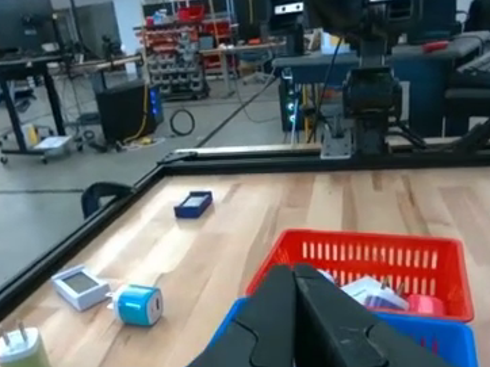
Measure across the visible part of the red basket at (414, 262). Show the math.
Actual size ~ 15.3 cm
Edge pixels: (269, 256), (467, 281)
Size in pixels = sqrt((467 - 269)**2 + (281 - 256)**2) = 200 px
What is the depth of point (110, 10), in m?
4.97
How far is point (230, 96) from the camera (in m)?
5.50
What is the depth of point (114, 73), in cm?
507.3
